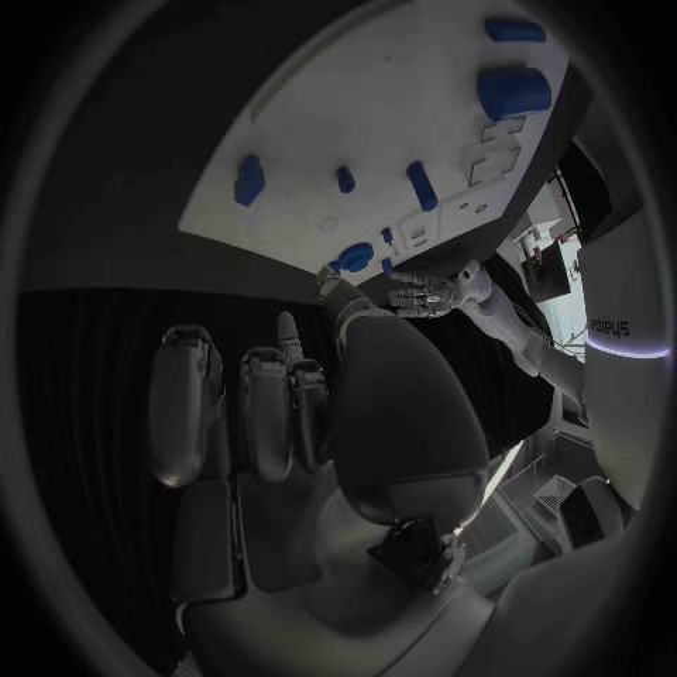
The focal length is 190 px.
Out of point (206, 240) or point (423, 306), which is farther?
point (423, 306)

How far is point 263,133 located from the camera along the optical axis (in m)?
0.083

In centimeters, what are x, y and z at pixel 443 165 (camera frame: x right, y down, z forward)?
(12.3, -15.5, 15.7)

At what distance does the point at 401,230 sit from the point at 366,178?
5.59 inches

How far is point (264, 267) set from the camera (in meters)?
0.267

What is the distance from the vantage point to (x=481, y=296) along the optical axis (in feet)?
1.326

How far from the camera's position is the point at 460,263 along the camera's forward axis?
0.555m

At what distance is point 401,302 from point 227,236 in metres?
0.391

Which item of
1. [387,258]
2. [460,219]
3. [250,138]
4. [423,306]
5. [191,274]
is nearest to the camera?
[250,138]

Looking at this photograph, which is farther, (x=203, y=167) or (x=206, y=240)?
(x=206, y=240)

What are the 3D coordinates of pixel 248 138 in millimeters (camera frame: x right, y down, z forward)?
(-58, -110, 95)

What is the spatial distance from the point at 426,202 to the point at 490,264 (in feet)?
5.092

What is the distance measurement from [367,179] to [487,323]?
49.9 cm

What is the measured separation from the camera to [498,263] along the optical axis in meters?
1.129

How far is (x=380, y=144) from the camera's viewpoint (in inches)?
4.53

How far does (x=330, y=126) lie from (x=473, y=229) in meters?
0.395

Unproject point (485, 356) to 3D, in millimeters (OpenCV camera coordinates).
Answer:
(1043, 95, 1048)

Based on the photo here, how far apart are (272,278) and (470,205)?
0.340m

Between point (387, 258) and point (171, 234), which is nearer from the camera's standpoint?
point (171, 234)

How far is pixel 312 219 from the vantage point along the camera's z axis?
0.656 ft

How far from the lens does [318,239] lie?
0.241m

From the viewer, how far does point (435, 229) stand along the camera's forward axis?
0.283m

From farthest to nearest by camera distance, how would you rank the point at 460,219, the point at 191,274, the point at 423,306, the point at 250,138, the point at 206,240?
1. the point at 423,306
2. the point at 460,219
3. the point at 191,274
4. the point at 206,240
5. the point at 250,138
